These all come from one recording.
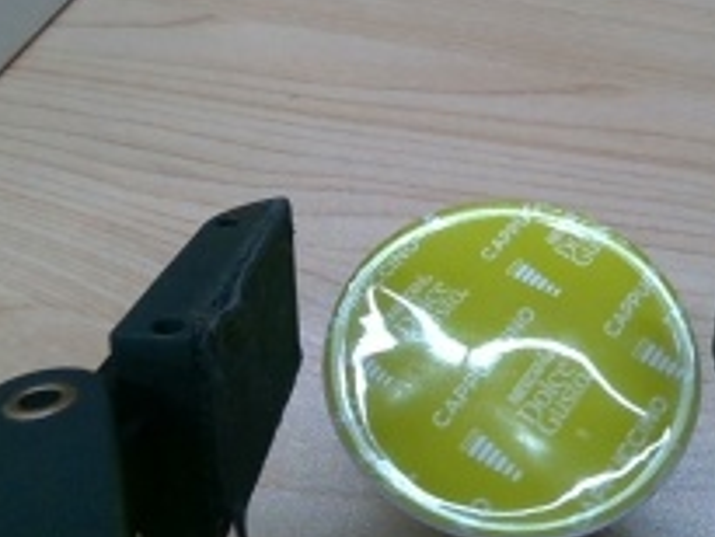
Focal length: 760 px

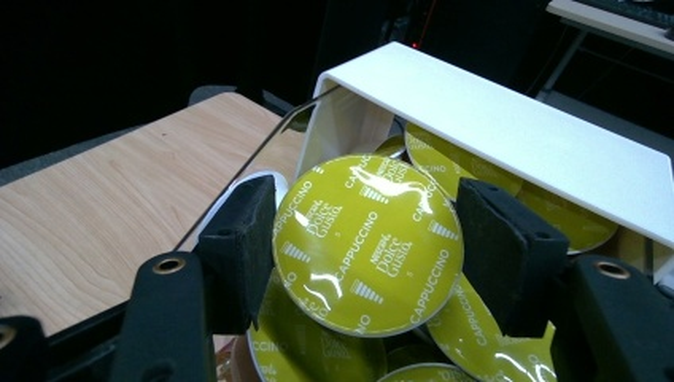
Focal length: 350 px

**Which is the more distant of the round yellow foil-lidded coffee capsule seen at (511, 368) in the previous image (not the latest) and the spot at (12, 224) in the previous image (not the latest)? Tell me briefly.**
The spot at (12, 224) in the previous image (not the latest) is further away.

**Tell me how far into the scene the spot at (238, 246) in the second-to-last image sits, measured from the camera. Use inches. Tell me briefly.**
Roughly 3.5 inches from the viewpoint.

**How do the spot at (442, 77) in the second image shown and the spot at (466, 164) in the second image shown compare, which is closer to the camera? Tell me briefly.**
Looks like the spot at (466, 164) in the second image shown.

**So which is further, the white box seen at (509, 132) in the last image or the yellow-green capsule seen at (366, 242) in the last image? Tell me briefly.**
I think the white box.

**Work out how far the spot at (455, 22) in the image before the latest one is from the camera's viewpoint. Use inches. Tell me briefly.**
Approximately 8.0 inches.

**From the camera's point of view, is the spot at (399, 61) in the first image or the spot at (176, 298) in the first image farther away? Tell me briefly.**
My answer is the spot at (399, 61) in the first image.

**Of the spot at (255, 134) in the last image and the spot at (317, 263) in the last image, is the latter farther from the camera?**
nope

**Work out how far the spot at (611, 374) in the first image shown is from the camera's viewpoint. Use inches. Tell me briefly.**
It's roughly 3.5 inches from the lens.

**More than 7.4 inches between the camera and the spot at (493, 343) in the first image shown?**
nope

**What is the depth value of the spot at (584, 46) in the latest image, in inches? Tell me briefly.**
The depth is 55.2 inches.

